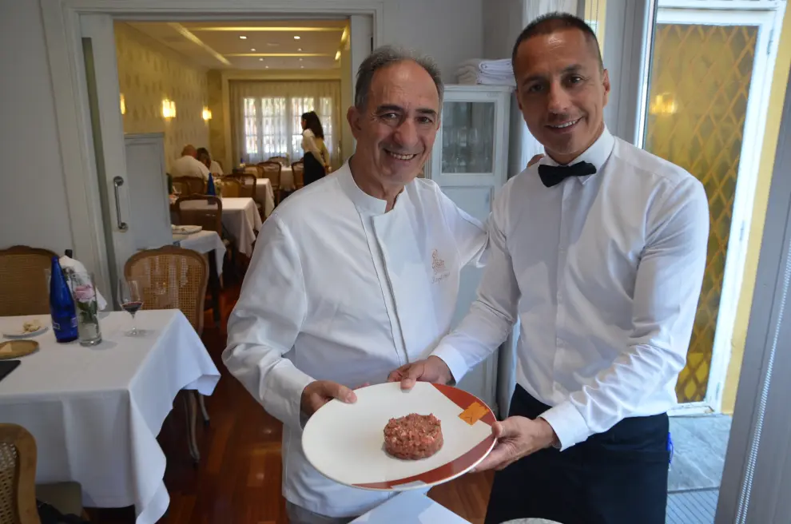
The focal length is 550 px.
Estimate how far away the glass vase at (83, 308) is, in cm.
208.8
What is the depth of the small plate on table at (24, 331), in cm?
223.0
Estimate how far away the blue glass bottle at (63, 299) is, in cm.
210.2
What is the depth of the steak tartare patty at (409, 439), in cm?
96.5
